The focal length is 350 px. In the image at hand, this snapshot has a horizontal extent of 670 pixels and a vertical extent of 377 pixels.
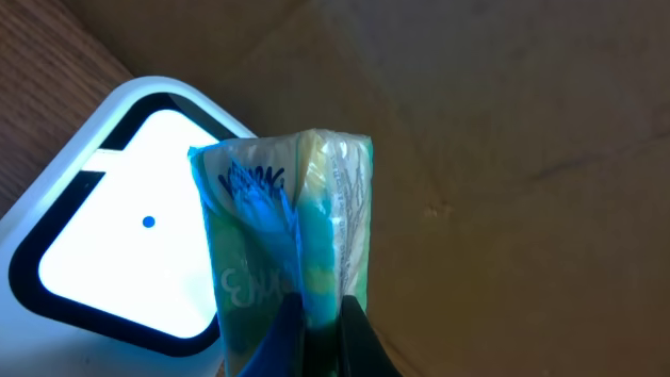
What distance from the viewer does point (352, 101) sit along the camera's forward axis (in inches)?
7.69

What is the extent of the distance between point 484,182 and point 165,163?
16.4 cm

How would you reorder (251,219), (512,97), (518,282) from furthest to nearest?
1. (518,282)
2. (512,97)
3. (251,219)

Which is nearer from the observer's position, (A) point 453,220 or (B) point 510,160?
(B) point 510,160

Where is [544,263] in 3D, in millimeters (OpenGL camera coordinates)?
(132, -47, -217)

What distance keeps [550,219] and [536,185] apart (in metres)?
0.03

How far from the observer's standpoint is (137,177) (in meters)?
0.12

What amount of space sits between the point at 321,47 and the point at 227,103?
0.250ft

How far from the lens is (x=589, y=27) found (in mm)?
141

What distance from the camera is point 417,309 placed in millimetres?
284

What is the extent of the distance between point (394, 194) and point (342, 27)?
0.342ft

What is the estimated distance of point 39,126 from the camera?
0.559ft

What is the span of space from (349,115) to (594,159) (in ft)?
0.42

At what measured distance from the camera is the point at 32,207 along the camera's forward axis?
10.3 centimetres

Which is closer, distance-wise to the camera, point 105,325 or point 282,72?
point 105,325

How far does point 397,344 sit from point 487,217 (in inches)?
6.83

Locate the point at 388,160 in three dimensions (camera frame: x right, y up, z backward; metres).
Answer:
(0.032, 0.017, -0.209)

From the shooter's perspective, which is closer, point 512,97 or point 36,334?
point 36,334

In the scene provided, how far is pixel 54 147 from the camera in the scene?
17.2 centimetres

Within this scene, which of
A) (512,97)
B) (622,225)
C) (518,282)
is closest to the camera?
(512,97)

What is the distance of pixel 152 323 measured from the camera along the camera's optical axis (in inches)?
4.59

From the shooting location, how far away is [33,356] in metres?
0.10

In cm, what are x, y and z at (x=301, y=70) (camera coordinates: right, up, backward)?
(-1.9, 6.7, -19.4)
